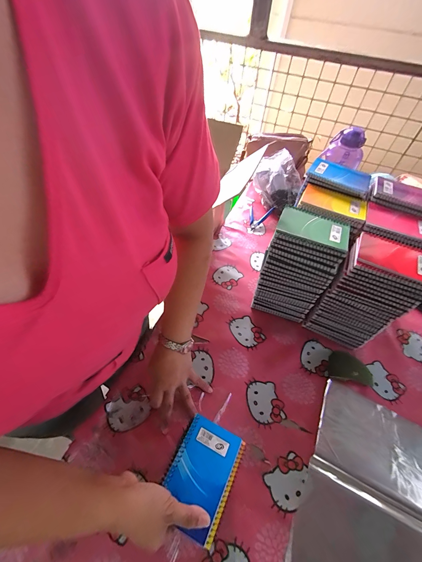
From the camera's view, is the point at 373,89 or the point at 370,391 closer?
the point at 370,391

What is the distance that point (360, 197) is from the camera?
0.535m

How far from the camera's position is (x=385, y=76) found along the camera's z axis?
77.4 centimetres

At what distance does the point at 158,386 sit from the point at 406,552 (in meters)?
0.467

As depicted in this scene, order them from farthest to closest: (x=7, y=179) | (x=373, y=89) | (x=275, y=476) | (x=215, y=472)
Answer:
(x=373, y=89) > (x=275, y=476) > (x=215, y=472) > (x=7, y=179)

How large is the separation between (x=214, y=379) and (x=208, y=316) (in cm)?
15.1

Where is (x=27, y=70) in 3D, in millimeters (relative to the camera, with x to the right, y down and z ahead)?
(-98, -113, 132)

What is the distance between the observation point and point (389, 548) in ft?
1.269

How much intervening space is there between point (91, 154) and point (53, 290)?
10.1cm

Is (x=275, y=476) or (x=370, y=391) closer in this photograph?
(x=275, y=476)

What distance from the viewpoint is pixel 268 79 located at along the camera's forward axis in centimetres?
90.1

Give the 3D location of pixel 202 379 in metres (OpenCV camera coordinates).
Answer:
(-0.017, 0.209, 0.522)

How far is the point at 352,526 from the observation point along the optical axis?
40.2 centimetres

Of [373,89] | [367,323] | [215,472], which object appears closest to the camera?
[215,472]

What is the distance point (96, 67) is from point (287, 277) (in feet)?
1.452

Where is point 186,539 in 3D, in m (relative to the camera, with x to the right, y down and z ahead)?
(-0.038, 0.396, 0.376)

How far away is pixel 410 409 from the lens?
510 mm

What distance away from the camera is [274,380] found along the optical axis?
0.535 meters

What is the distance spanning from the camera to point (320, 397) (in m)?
0.518

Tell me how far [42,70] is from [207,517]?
0.482 meters

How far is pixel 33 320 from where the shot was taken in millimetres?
177

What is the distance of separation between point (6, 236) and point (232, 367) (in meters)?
0.483

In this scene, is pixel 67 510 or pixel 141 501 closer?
pixel 67 510
